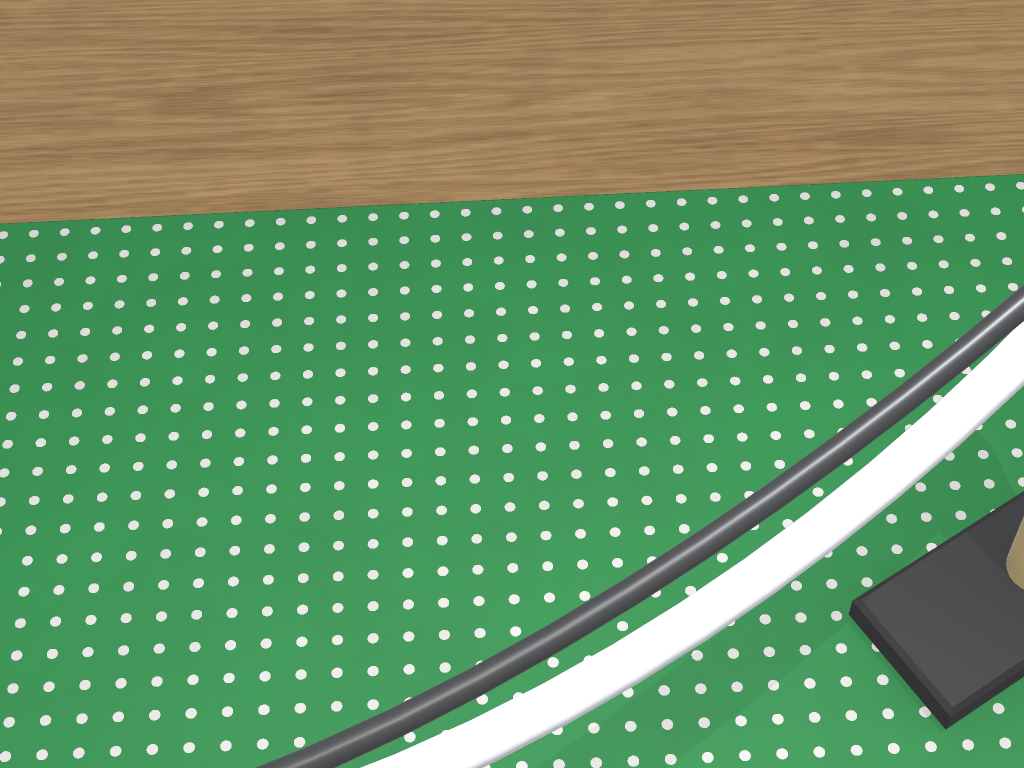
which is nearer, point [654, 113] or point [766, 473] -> Point [766, 473]
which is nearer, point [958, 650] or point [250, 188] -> Point [958, 650]
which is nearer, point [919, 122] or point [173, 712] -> Point [173, 712]
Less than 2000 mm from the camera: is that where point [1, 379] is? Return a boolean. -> True
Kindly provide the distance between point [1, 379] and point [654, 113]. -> Around 1081 mm
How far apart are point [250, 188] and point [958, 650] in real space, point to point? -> Around 1156 mm
